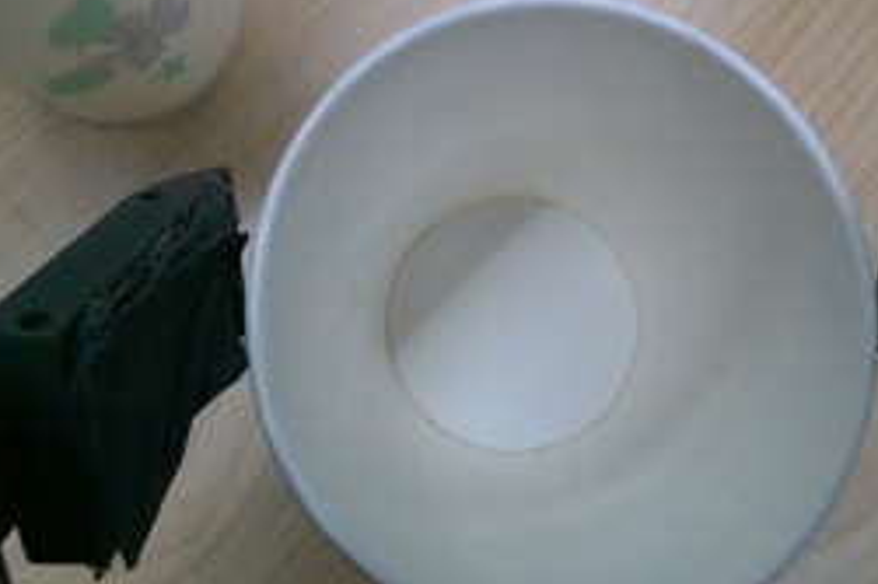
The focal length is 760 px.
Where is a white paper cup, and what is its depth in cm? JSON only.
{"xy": [568, 326], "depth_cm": 15.4}
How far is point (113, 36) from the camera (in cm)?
12.3
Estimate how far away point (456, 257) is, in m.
0.16
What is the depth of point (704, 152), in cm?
10.9
